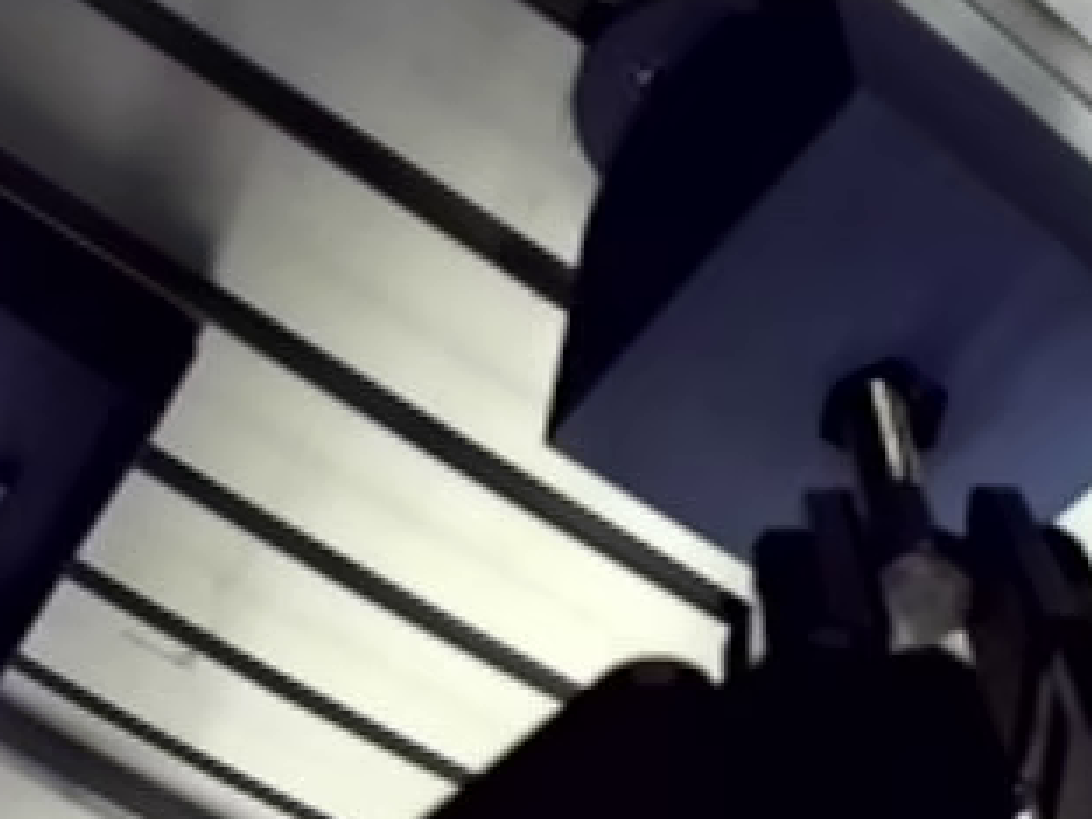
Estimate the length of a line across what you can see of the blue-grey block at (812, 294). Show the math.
True size ≈ 9.9 cm
Edges: (625, 136), (1064, 506)
Apparent size = √((1064 - 625)² + (506 - 136)²) = 574 px
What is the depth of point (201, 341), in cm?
28.2
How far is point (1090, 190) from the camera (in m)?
0.226
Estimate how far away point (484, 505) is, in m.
0.308
